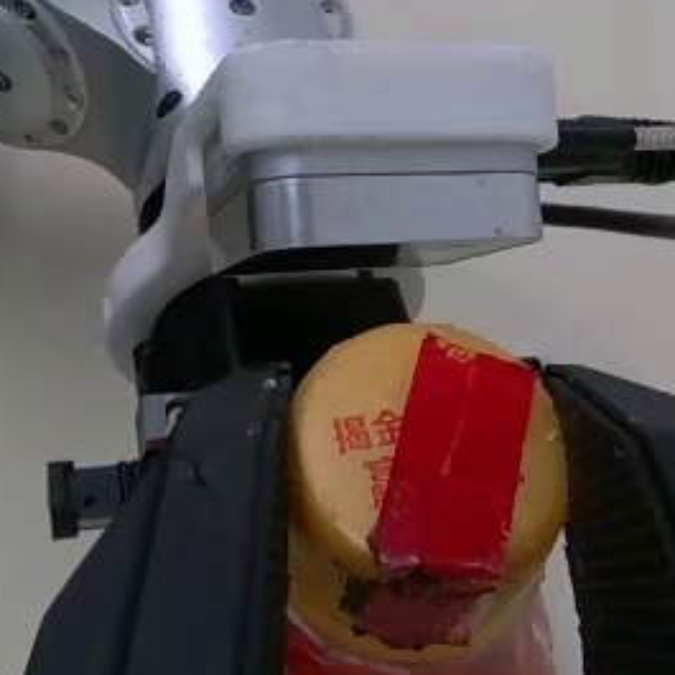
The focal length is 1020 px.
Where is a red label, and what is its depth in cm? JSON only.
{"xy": [457, 464], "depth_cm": 8.9}
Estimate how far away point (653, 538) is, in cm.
7.3
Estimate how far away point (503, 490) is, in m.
0.09
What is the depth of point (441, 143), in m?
0.14
